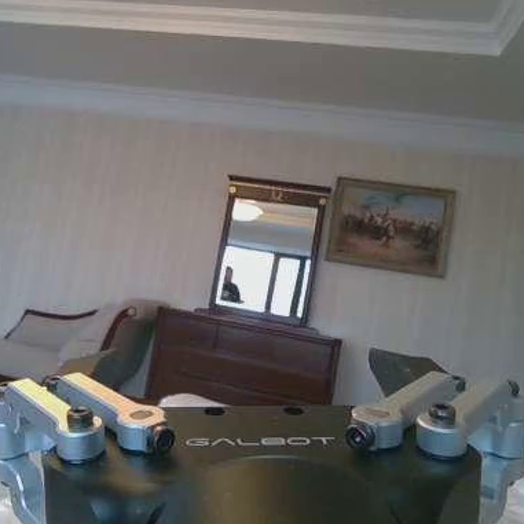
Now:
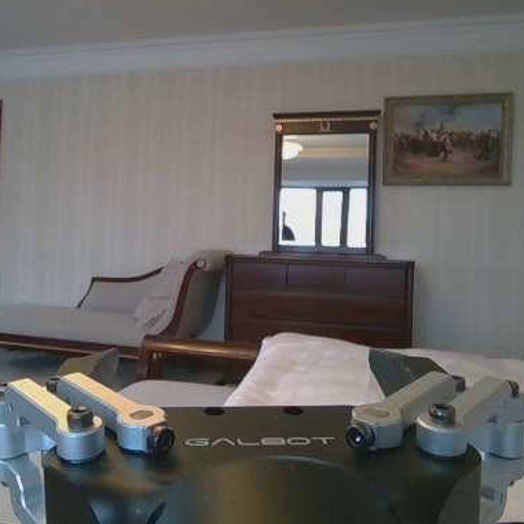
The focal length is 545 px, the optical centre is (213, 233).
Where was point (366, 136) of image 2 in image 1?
[315, 211]
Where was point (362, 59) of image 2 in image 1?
[320, 137]
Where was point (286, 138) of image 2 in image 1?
[239, 200]
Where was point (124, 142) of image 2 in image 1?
[81, 180]
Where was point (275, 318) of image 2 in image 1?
[200, 378]
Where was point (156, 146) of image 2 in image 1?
[111, 189]
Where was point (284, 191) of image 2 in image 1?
[228, 252]
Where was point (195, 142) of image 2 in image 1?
[151, 191]
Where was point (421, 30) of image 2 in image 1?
[379, 120]
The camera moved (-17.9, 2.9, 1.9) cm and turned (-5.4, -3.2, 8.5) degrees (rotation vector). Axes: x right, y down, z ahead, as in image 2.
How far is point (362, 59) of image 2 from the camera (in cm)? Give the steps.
In image 1: (320, 137)
Lens distortion: small
With the camera's turn undone = (320, 137) rotated by (5.4, 3.2, -8.5) degrees = (335, 64)
Parallax in x = 335 - 362 = -27 px
Pixels from centre = 335 - 213 = 122 px
Depth = (focal length · move right - pixels from centre · move ahead) / parallax = (545 · (-17.9) - 122 · 1.9) / (-27) = (-9755.5 - 231.8) / (-27) = -9987.3 / (-27) = 369.9 cm
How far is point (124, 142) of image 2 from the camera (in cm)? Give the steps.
In image 1: (81, 180)
Lens distortion: small
With the camera's turn undone = (81, 180) rotated by (5.4, 3.2, -8.5) degrees = (101, 147)
Parallax in x = 101 - 124 = -23 px
Pixels from centre = 101 - 213 = -112 px
Depth = (focal length · move right - pixels from centre · move ahead) / parallax = (545 · (-17.9) - (-112) · 1.9) / (-23) = (-9755.5 - (-212.8)) / (-23) = -9542.7 / (-23) = 414.9 cm
